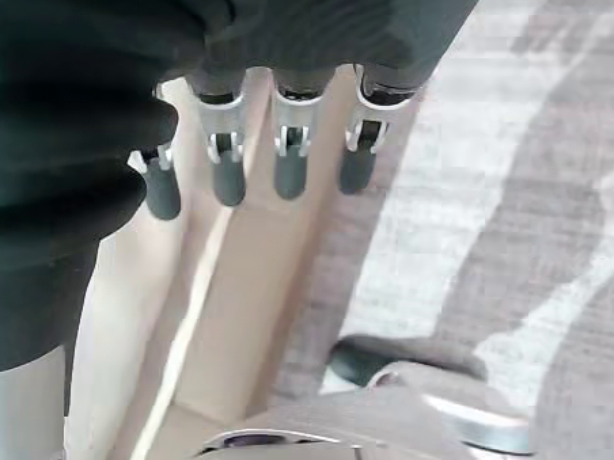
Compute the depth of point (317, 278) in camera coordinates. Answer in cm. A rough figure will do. 70
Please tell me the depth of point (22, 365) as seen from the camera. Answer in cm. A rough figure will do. 5
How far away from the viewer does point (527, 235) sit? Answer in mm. 667
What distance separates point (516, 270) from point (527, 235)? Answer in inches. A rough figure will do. 2
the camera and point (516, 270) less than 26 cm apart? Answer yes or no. No.
